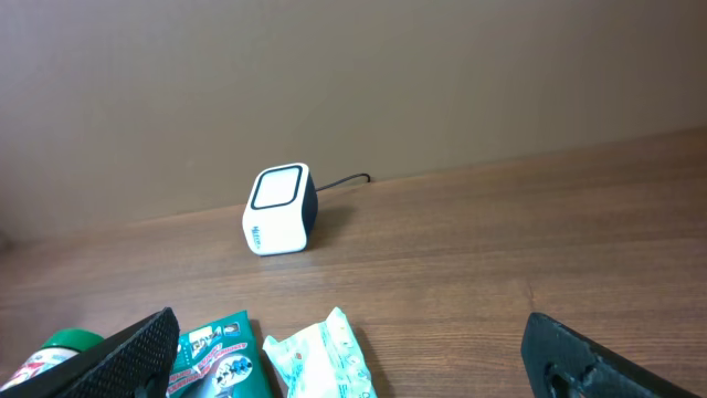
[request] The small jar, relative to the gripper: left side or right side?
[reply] left
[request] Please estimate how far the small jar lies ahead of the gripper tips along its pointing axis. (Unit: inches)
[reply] ~7.0 inches
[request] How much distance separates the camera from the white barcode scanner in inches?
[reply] ~19.4 inches
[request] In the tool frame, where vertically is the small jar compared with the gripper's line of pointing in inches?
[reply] down 7.7 inches
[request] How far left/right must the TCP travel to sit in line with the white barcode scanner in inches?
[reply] left 3.7 inches
